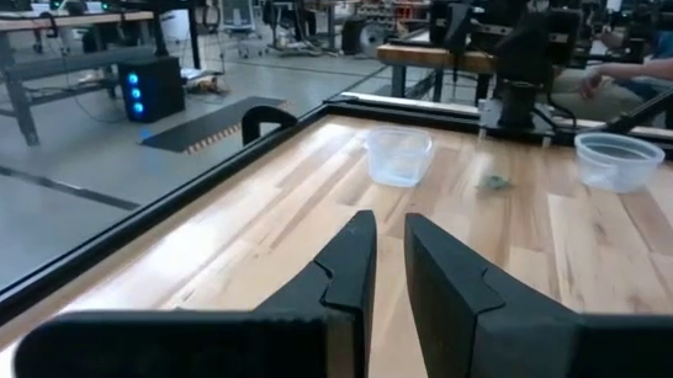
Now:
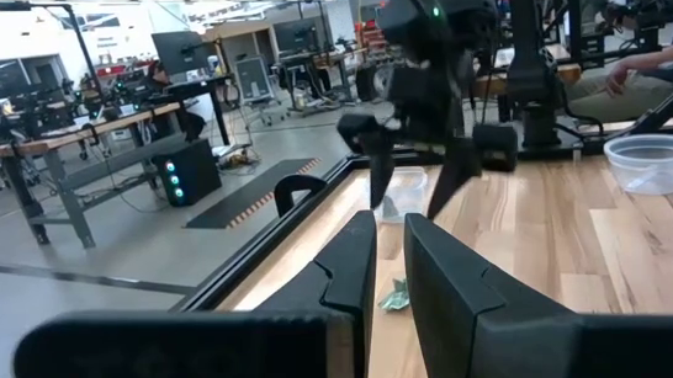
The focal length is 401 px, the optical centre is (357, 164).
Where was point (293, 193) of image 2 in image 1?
[262, 125]
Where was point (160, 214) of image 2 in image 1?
[115, 126]
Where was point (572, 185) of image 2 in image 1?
[536, 169]
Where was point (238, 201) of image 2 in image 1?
[200, 128]
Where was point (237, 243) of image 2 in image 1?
[192, 166]
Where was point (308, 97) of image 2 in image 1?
[291, 38]
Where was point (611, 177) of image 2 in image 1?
[574, 169]
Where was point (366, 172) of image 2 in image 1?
[340, 119]
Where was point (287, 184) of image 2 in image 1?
[257, 113]
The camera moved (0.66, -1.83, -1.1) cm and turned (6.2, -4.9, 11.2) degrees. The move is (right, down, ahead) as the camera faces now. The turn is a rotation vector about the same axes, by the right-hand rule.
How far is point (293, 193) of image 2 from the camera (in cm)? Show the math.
Same point in image 1: (262, 125)
Lens distortion: small
With the camera's turn undone = (262, 125) rotated by (-6.2, 4.9, -11.2) degrees = (296, 184)
Parallax in y = 184 - 193 = -9 px, too small to triangulate
Estimated depth: about 74.2 cm
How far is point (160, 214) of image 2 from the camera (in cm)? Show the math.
Same point in image 1: (115, 126)
Lens distortion: small
With the camera's turn undone = (115, 126) rotated by (-6.2, 4.9, -11.2) degrees = (161, 212)
Parallax in y = 212 - 214 = -2 px, too small to triangulate
Estimated depth: about 343.3 cm
